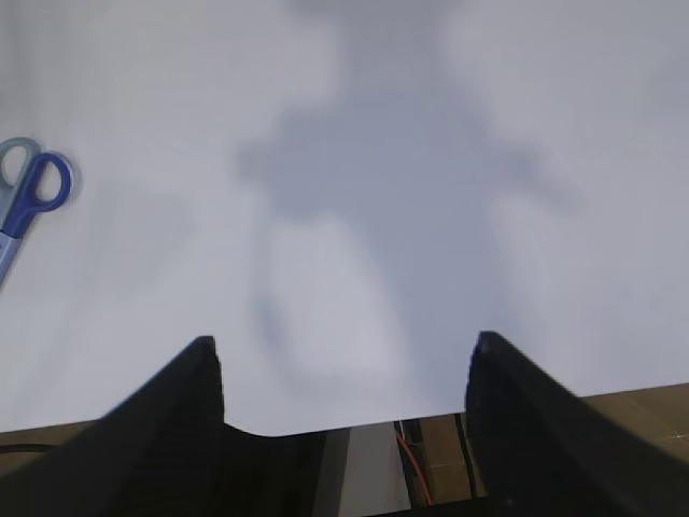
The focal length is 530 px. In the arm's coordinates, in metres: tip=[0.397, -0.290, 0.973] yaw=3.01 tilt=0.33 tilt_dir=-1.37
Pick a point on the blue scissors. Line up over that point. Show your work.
Blue scissors: pixel (27, 198)
Spot straight below the gripper: (371, 244)
Gap right in the image ~ -0.202 m
Gap up in the image ~ 0.027 m
Image right, in the arm's axes = (cos(yaw), sin(yaw)) = (cos(3.01), sin(3.01)) = (-0.991, 0.131)
Image up, in the arm's axes = (-sin(yaw), cos(yaw)) = (-0.131, -0.991)
Move = gap right * image right + gap up * image up = -0.202 * (-0.991, 0.131) + 0.027 * (-0.131, -0.991) = (0.197, -0.053) m
Goal = tip + move = (0.397, -0.290) + (0.197, -0.053) = (0.594, -0.343) m
Length of the move = sqrt(0.197**2 + (-0.053)**2) = 0.204 m
Already lined up (within 0.02 m)? 0.204 >= 0.02, so no
